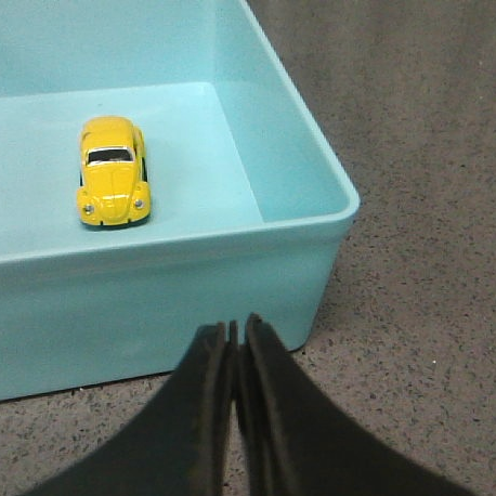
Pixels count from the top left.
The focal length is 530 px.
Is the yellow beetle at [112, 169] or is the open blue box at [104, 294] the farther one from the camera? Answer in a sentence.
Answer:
Of the yellow beetle at [112, 169] and the open blue box at [104, 294], the more remote from the camera is the yellow beetle.
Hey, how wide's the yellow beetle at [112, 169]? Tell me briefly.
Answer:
In reality, the yellow beetle at [112, 169] is 44 millimetres wide.
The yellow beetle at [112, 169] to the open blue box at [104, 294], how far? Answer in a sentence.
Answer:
Between the yellow beetle at [112, 169] and the open blue box at [104, 294], the distance is 146 millimetres.
